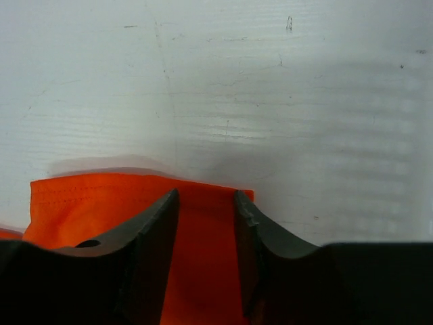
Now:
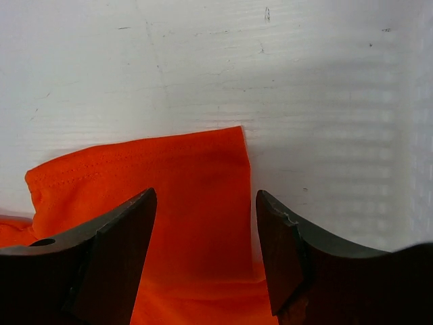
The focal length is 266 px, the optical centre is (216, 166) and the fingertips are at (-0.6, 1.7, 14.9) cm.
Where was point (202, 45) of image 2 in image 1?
[215, 52]
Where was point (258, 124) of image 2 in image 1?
[270, 143]
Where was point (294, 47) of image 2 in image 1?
[317, 62]
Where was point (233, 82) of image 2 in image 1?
[245, 95]
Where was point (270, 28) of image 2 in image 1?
[291, 39]
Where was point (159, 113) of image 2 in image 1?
[162, 122]
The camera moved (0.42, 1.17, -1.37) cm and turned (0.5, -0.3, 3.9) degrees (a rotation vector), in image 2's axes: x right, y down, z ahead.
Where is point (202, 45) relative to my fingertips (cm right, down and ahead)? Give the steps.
Match in image 1: (215, 52)
Lens distortion: small
Corrected for the turn = (215, 52) rotated by (-0.5, 0.3, -3.9) degrees = (209, 55)
Parallax in y = 55 - 45 = 10 px
Pixels from centre = 55 - 166 = -111 px
Depth = (focal length * move down - pixels from centre * move ahead) / parallax = (266 * 1.17 - (-111) * (-1.37)) / 10 = (311.22 - 152.07) / 10 = 159.15 / 10 = 15.9 cm
Right of the camera = (x - centre x) * depth / focal length = (202 - 216) * 15.9 / 266 = -0.8 cm
Down from the camera = (y - centre y) * depth / focal length = (45 - 166) * 15.9 / 266 = -7.2 cm
Offset = (right, down, depth) - fingertips = (-0.8, -7.2, 15.9) - (-0.6, 1.7, 14.9) = (-0.2, -8.9, 1.0) cm
Between the fingers? no
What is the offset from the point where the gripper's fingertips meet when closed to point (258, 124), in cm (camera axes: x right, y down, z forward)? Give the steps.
Match in image 1: (270, 143)
Lens distortion: small
Corrected for the turn = (270, 143) rotated by (-0.5, 0.3, -3.9) degrees = (270, 142)
Parallax in y = 142 - 124 = 18 px
Pixels from centre = 142 - 166 = -24 px
Depth = (focal length * move down - pixels from centre * move ahead) / parallax = (266 * 1.17 - (-24) * (-1.37)) / 18 = (311.22 - 32.88) / 18 = 278.34 / 18 = 15.5 cm
Right of the camera = (x - centre x) * depth / focal length = (258 - 216) * 15.5 / 266 = 2.4 cm
Down from the camera = (y - centre y) * depth / focal length = (124 - 166) * 15.5 / 266 = -2.4 cm
Offset = (right, down, depth) - fingertips = (2.4, -2.4, 15.5) - (-0.6, 1.7, 14.9) = (3.0, -4.1, 0.6) cm
Between the fingers? no
